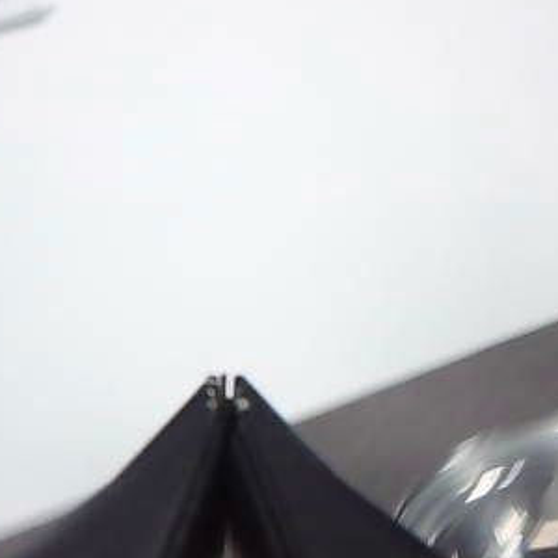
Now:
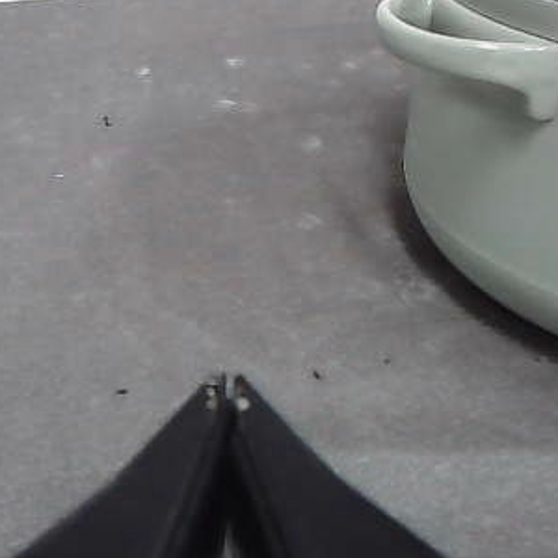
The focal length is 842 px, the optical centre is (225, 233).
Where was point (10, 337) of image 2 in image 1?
out of view
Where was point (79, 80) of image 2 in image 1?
out of view
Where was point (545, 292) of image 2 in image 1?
out of view
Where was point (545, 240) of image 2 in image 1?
out of view
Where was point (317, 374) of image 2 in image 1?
out of view
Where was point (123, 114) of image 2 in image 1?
out of view
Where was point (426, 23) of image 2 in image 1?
out of view
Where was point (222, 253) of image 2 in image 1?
out of view
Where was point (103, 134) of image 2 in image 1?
out of view
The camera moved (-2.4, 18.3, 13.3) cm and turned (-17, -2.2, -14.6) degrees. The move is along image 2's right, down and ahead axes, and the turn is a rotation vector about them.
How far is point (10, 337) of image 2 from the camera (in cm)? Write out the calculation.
Match in image 1: out of view, so can't triangulate
Depth by eye: about 34.2 cm
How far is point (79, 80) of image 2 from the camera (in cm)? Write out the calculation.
Match in image 1: out of view, so can't triangulate
Depth by eye: about 58.1 cm
